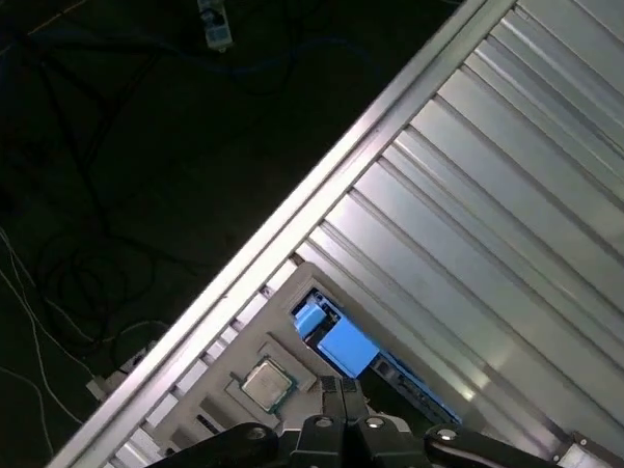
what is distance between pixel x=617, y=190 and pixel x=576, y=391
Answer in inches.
roughly 7.5 inches
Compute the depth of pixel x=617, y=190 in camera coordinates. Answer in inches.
Depth: 15.0 inches.
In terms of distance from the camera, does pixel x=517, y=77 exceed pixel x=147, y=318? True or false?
false
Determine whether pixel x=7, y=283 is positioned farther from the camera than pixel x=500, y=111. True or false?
true
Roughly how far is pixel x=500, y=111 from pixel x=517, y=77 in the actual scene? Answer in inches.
~1.5 inches
